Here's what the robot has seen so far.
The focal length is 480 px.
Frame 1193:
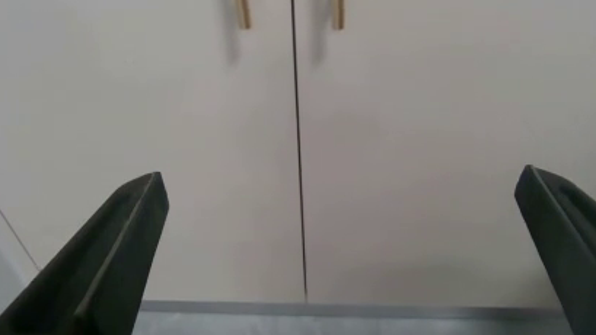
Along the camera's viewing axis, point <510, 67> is 18.0in out.
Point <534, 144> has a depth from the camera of 20.4in.
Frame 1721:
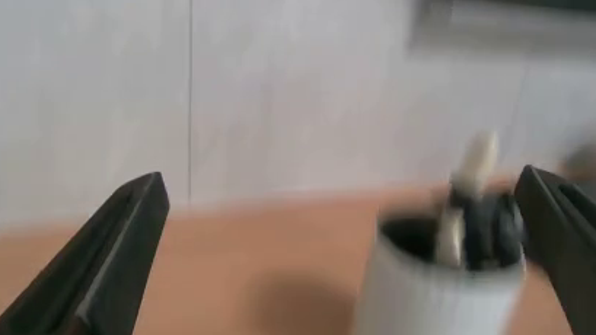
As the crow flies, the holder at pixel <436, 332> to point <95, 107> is 22.8in.
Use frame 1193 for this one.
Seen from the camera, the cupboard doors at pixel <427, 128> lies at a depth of 20.0in.
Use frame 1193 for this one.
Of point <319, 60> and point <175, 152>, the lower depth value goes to point <319, 60>.
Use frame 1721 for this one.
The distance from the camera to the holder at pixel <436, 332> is 15.1in.
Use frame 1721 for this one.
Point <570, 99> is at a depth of 46.5in.
